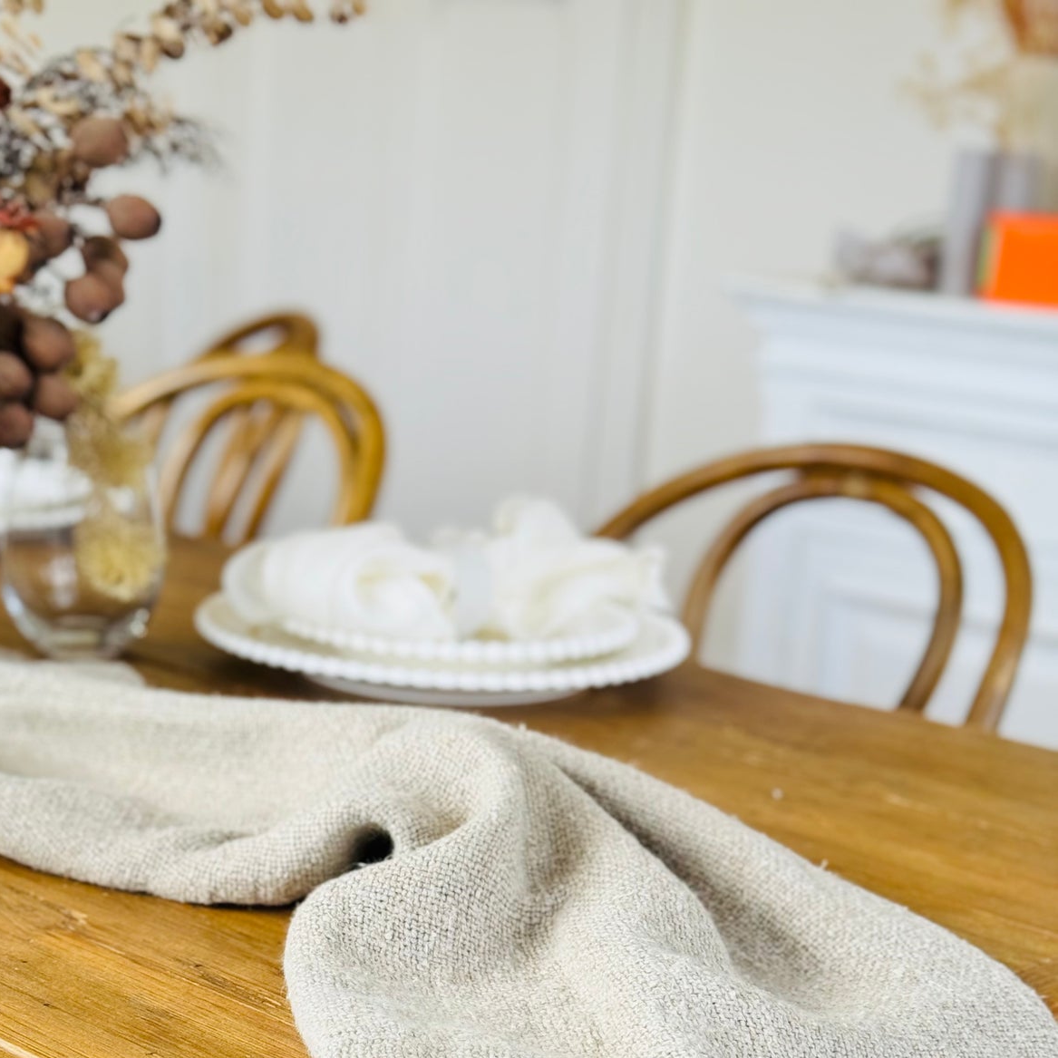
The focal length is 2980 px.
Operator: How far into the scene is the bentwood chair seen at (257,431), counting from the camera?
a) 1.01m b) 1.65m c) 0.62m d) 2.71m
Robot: d)
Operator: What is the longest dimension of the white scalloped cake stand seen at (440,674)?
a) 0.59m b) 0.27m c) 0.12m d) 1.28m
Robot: b)
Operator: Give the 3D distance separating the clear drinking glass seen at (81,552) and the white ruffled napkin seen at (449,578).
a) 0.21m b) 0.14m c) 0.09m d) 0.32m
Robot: a)
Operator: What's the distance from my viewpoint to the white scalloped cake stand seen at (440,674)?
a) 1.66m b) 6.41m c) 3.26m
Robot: a)
